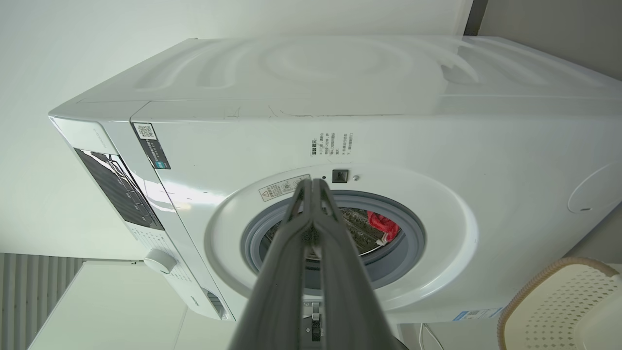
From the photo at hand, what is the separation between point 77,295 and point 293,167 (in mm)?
1946

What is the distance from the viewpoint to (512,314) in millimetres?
434

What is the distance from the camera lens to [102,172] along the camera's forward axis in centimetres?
32.2

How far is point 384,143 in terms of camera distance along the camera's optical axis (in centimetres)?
27.6

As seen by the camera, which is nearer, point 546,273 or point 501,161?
point 501,161

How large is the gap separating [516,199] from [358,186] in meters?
0.230

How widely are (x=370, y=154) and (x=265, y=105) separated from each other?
0.137m

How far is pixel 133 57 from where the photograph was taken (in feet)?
2.498

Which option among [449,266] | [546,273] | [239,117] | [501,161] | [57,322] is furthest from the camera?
[57,322]

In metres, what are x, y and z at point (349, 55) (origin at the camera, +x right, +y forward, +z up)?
(0.079, 0.474, 0.236)

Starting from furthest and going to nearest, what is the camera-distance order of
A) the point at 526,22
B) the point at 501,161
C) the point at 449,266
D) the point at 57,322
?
the point at 57,322 > the point at 526,22 > the point at 449,266 > the point at 501,161

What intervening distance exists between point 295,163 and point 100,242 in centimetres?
171.4

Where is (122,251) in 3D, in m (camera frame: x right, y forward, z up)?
(-1.162, 1.449, -0.486)

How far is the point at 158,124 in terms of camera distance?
263mm

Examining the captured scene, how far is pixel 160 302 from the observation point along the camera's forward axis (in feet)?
4.501

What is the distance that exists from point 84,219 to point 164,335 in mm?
769

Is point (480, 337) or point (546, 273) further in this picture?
point (480, 337)

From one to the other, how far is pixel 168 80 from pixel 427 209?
44.7cm

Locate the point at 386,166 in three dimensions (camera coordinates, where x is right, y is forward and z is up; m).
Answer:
(0.096, 0.296, 0.009)

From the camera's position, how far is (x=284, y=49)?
521 mm

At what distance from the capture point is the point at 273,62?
42.9 centimetres

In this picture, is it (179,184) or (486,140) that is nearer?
(486,140)

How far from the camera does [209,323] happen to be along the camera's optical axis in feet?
4.065
